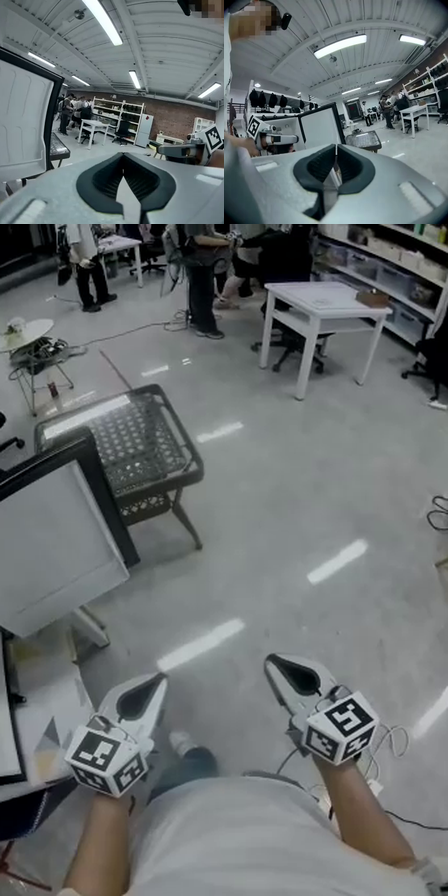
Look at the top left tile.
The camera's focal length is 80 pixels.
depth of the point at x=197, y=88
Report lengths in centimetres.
About 204.6 centimetres.
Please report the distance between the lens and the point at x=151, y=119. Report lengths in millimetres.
About 3434 millimetres.
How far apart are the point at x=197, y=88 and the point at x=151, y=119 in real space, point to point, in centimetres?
About 232.1 centimetres.
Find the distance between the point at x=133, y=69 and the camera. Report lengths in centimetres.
About 280.2 centimetres.
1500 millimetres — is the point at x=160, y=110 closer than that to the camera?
No.
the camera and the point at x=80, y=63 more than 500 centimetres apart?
No.
